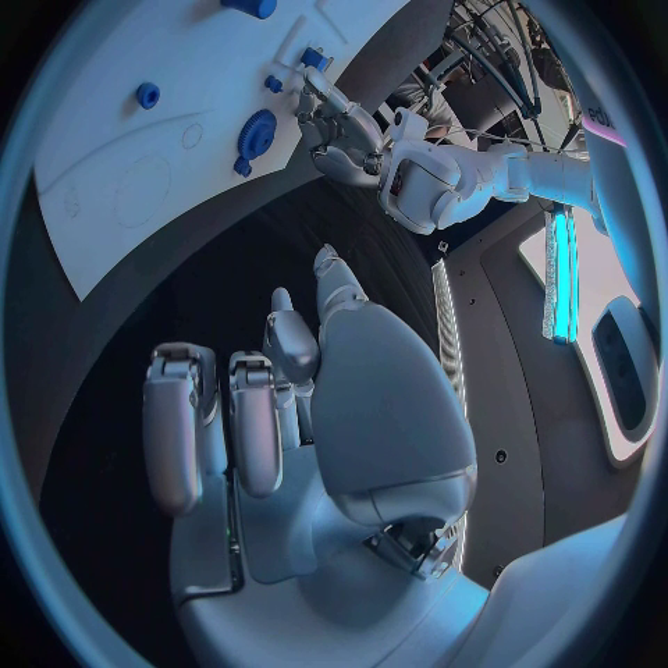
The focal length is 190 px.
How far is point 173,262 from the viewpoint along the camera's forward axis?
0.769ft

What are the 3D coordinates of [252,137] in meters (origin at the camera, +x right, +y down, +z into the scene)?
(-0.094, -0.196, 0.172)

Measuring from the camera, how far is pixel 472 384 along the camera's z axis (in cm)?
132.7

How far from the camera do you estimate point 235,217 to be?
0.35 meters

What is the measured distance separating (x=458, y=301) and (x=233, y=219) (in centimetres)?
234.8

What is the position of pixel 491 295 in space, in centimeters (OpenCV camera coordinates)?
(176.3, -33.1, 155.1)

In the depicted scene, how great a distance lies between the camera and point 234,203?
30.7 cm

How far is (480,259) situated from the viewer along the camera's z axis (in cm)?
189.3

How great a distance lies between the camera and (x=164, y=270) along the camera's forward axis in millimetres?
223

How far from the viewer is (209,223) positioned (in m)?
0.27

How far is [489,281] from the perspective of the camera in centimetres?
165.3

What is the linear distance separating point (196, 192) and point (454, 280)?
8.863 ft

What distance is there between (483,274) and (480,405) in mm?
1349

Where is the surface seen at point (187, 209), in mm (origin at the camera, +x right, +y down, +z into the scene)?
(-181, -128, 179)

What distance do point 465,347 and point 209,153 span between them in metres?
2.07

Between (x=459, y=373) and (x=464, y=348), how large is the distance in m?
0.23

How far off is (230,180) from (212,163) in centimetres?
5.9

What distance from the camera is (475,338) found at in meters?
1.51
